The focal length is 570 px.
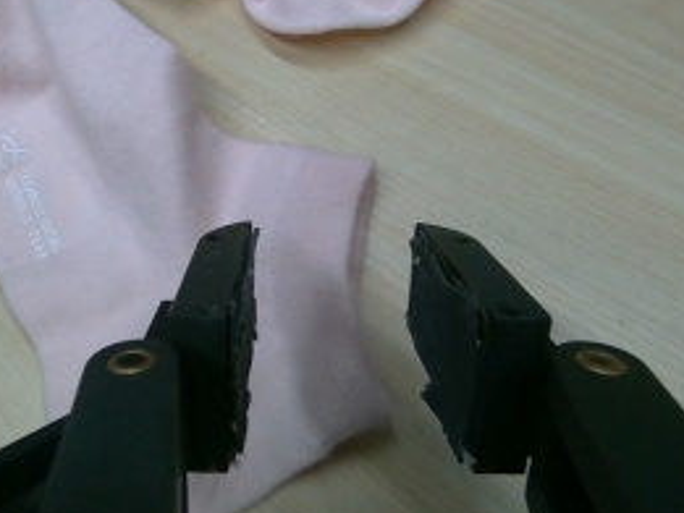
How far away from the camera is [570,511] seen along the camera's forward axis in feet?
0.21

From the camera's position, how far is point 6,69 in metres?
0.15

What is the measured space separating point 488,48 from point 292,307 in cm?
9.1

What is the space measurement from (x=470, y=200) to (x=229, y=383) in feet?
0.29

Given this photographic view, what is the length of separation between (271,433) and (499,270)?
65 mm

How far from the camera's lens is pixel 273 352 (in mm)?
129

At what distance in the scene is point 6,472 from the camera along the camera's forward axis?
58mm

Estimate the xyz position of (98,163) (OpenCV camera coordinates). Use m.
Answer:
(-0.064, -0.024, 0.143)

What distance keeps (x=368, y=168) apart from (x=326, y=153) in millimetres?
12

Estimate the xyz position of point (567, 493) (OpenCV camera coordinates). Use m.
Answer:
(0.024, 0.026, 0.066)

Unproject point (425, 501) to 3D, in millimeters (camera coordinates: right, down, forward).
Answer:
(16, 49, 117)

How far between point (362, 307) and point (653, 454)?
0.08m

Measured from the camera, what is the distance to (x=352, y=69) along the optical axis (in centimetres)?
16.1

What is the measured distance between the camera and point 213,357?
7.1cm

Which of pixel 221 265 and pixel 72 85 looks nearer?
pixel 221 265

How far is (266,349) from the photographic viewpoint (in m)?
0.13

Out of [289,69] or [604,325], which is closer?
[604,325]

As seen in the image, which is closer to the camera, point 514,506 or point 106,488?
point 106,488

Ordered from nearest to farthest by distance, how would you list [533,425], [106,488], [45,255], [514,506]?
[106,488], [533,425], [514,506], [45,255]

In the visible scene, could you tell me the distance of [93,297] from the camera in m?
0.14

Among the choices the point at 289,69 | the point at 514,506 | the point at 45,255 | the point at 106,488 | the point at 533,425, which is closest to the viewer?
the point at 106,488

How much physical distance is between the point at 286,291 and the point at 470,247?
5.6cm

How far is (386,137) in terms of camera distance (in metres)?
0.15
